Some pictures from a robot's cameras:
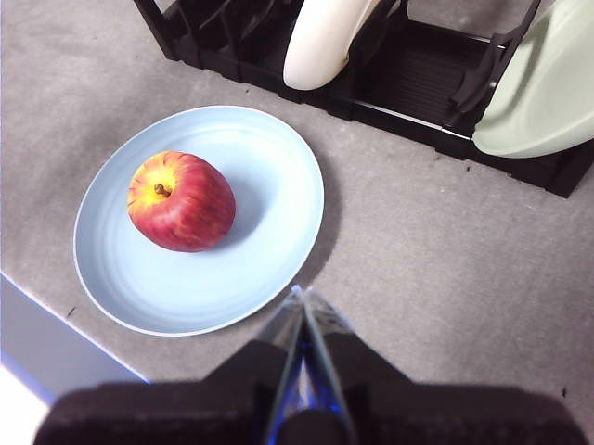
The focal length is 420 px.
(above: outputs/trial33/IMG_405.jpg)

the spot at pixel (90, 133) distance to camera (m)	0.411
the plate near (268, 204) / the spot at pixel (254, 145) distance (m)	0.059
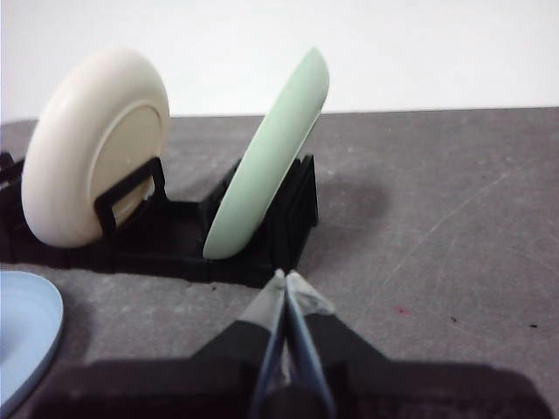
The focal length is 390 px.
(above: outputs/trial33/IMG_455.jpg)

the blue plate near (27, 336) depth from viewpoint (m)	0.312
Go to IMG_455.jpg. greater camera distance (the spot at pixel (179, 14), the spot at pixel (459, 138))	spot at pixel (179, 14)
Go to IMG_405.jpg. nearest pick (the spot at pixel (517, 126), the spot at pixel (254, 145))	spot at pixel (517, 126)
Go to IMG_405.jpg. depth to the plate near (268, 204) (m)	0.340
